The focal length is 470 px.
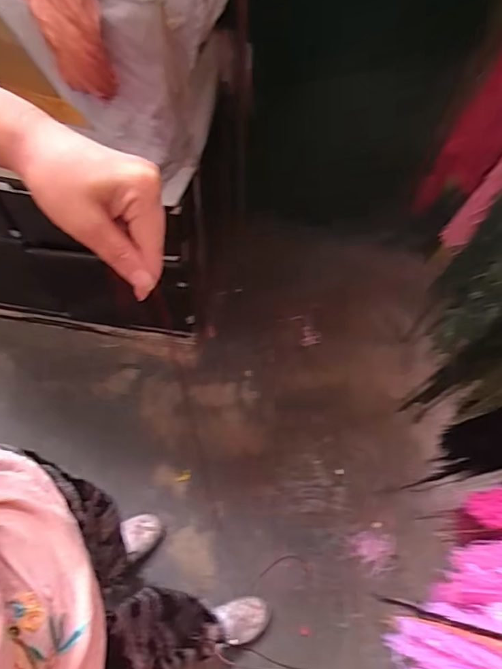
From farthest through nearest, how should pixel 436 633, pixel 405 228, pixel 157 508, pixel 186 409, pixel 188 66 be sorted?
pixel 405 228, pixel 186 409, pixel 157 508, pixel 188 66, pixel 436 633

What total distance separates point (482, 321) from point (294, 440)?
27.48 inches

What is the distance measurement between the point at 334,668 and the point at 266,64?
53.76 inches

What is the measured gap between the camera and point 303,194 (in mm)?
1420

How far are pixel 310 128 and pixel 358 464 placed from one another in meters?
0.876

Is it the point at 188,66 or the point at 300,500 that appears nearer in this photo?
the point at 188,66

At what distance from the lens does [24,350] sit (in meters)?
1.332

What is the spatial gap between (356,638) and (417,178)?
115.8 cm

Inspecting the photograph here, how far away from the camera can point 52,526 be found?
390mm

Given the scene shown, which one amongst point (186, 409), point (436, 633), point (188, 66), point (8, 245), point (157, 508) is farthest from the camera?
point (186, 409)

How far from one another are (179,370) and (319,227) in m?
0.610

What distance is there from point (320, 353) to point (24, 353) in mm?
860

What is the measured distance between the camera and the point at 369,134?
1194 mm

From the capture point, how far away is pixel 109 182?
0.851 ft

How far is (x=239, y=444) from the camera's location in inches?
50.45

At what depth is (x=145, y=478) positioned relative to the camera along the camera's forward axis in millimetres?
1211

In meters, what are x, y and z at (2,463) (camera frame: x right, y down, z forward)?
(-0.227, 0.118, 0.414)

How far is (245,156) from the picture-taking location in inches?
52.12

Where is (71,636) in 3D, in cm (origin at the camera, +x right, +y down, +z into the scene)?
(-14.4, 24.3, 35.6)

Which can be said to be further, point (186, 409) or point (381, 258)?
point (381, 258)

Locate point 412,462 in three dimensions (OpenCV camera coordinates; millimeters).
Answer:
(425, 342, 1236)

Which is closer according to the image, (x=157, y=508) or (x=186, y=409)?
(x=157, y=508)

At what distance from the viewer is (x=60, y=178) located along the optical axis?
0.837ft
